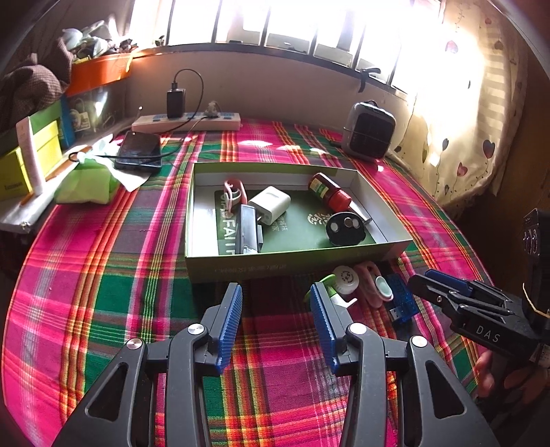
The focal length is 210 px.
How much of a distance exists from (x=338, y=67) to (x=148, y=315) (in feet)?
2.293

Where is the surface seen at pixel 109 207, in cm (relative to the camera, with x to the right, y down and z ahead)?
(-20.7, -3.3, 20.6)

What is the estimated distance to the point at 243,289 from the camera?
0.571ft

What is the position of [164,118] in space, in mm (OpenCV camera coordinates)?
(-251, -263, 385)

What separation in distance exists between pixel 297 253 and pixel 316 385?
106 mm

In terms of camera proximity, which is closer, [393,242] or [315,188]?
[393,242]

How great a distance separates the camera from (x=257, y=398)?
0.113m

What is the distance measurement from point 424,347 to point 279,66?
64.5cm

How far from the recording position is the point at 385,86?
49.2cm

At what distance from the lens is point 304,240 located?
226 mm

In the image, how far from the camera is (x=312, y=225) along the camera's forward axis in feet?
0.802

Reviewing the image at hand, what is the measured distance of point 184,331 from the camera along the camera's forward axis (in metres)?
0.074

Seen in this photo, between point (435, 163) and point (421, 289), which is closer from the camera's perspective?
point (421, 289)

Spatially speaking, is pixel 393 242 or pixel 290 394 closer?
pixel 290 394

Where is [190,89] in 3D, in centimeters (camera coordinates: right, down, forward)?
(-23.8, -40.9, 46.5)

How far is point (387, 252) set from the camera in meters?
0.209

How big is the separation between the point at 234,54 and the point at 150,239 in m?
0.544

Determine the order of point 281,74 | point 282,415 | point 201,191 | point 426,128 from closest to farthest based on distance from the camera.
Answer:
point 282,415
point 201,191
point 281,74
point 426,128

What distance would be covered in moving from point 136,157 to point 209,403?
0.995ft

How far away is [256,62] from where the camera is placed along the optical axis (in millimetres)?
440

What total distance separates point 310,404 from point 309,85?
0.675 metres

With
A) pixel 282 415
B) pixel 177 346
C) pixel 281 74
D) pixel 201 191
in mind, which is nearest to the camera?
pixel 177 346

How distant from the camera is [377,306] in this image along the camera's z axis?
0.179 metres
